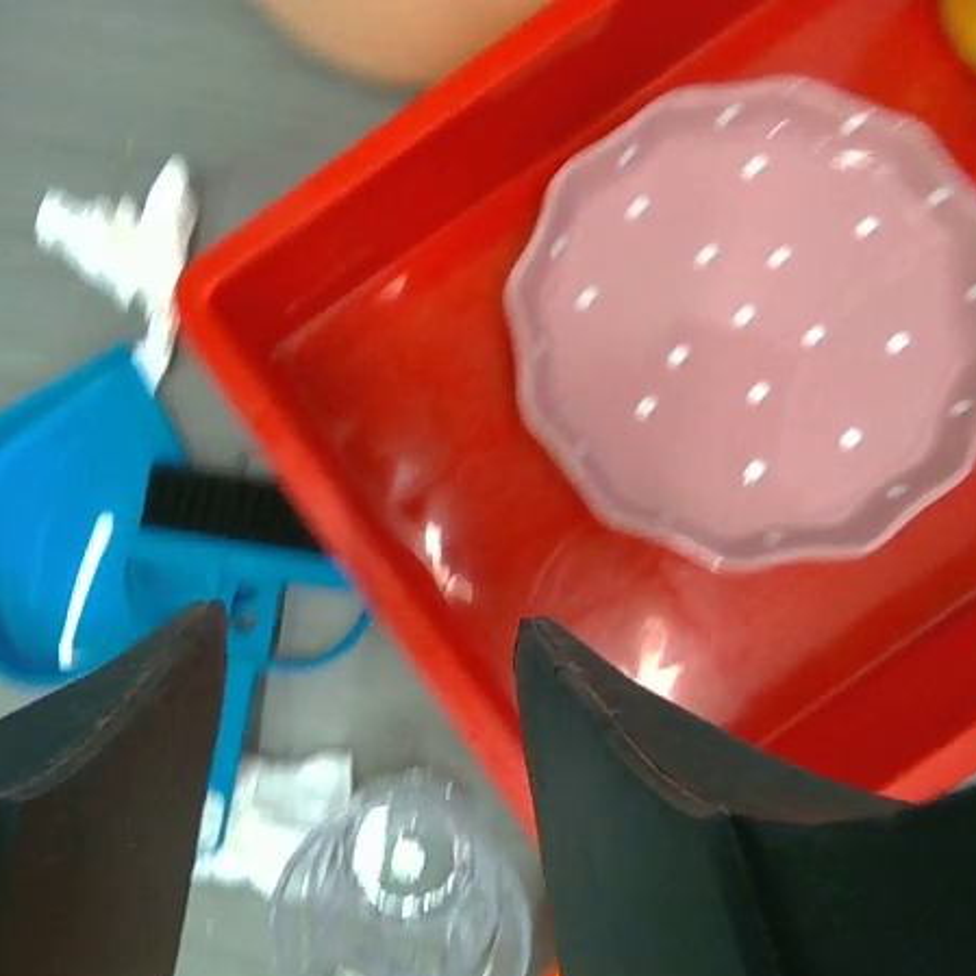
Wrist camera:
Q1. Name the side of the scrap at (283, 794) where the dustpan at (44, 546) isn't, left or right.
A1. right

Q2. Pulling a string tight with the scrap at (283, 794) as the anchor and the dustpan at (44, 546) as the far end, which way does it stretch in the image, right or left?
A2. left

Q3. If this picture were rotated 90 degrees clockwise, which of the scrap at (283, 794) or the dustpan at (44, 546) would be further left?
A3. the scrap

